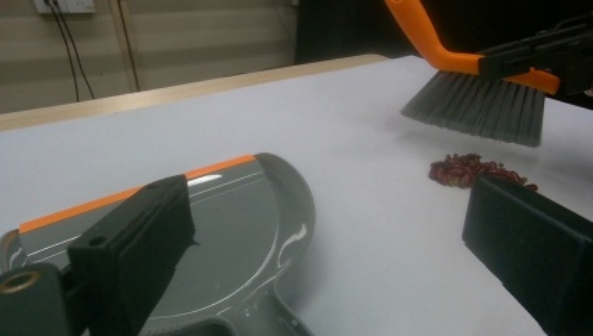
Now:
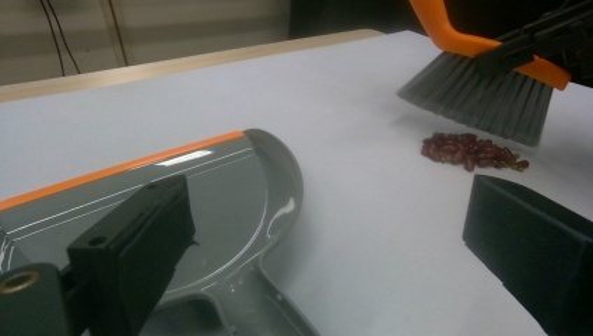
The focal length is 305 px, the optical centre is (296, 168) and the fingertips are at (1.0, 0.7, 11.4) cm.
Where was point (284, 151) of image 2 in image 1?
[295, 176]
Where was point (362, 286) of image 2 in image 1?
[374, 310]
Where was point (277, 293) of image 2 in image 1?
[292, 318]
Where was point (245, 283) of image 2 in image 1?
[260, 308]
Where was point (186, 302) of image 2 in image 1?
[203, 327]
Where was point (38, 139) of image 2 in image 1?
[57, 163]
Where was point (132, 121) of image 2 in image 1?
[145, 145]
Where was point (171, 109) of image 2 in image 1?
[183, 134]
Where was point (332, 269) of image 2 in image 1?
[344, 294]
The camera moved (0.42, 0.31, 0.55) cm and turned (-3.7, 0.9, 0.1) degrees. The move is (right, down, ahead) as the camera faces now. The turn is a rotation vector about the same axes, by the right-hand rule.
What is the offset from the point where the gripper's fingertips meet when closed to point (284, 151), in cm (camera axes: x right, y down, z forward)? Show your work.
Match in image 1: (295, 176)
Lens distortion: small
With the camera's turn undone = (295, 176) rotated by (3.7, -0.9, -0.1) degrees = (290, 156)
Shift in x = 290 - 284 = 6 px, too small to triangulate
Depth by eye ~ 23.9 cm
Right of the camera = (x - centre x) * depth / focal length = (284 - 296) * 23.9 / 305 = -0.9 cm
Down from the camera = (y - centre y) * depth / focal length = (151 - 168) * 23.9 / 305 = -1.3 cm
From the fingertips = (right, down, depth) - fingertips = (-0.9, -1.3, 23.9) - (1.0, 0.7, 11.4) = (-1.9, -2.0, 12.5) cm
Between the fingers? no
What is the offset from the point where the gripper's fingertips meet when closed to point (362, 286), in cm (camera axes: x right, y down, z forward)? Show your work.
Match in image 1: (374, 310)
Lens distortion: small
With the camera's turn undone = (374, 310) rotated by (3.7, -0.9, -0.1) degrees = (367, 286)
Shift in x = 367 - 362 = 5 px, too small to triangulate
Depth by eye ~ 17.6 cm
Right of the camera = (x - centre x) * depth / focal length = (362 - 296) * 17.6 / 305 = 3.8 cm
Down from the camera = (y - centre y) * depth / focal length = (286 - 168) * 17.6 / 305 = 6.8 cm
From the fingertips = (right, down, depth) - fingertips = (3.8, 6.8, 17.6) - (1.0, 0.7, 11.4) = (2.8, 6.1, 6.2) cm
Between the fingers? no
